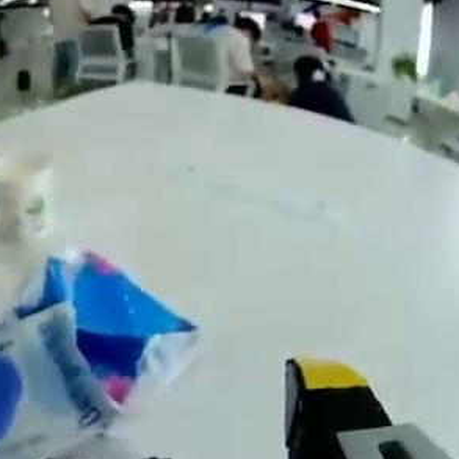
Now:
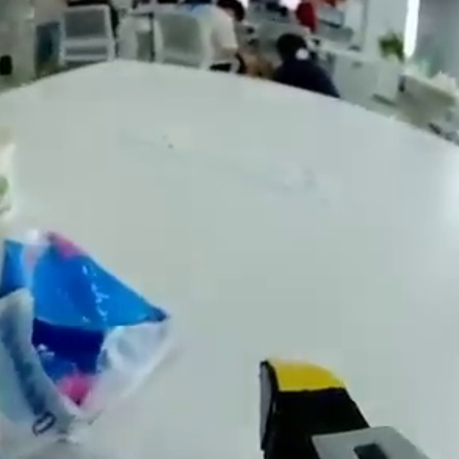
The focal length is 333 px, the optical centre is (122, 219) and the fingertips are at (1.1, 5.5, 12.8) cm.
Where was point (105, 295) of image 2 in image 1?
[136, 307]
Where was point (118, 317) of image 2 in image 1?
[149, 326]
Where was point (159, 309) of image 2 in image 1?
[185, 320]
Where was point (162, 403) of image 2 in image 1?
[190, 403]
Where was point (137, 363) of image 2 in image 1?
[168, 368]
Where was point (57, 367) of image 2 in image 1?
[97, 370]
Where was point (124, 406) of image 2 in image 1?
[157, 406]
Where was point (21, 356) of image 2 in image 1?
[67, 360]
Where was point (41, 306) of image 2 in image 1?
[82, 316]
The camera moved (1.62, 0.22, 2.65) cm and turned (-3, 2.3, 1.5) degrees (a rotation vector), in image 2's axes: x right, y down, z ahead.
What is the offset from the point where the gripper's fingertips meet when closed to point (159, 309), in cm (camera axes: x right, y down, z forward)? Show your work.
In image 1: (185, 320)
Lens distortion: too large to triangulate
Estimated depth: about 22.2 cm
Right of the camera: about 2.5 cm
Down from the camera: about 6.2 cm
Offset = (right, down, depth) - fingertips = (2.5, 6.2, 22.2) - (1.1, 5.5, 12.8) = (1.4, 0.7, 9.4) cm
Would closing now pinch that exact spot? no
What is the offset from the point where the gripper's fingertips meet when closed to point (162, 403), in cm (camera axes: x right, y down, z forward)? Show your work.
In image 1: (190, 403)
Lens distortion: too large to triangulate
Estimated depth: about 17.2 cm
Right of the camera: about 2.3 cm
Down from the camera: about 10.8 cm
Offset = (right, down, depth) - fingertips = (2.3, 10.8, 17.2) - (1.1, 5.5, 12.8) = (1.2, 5.3, 4.4) cm
Would closing now pinch that exact spot? no
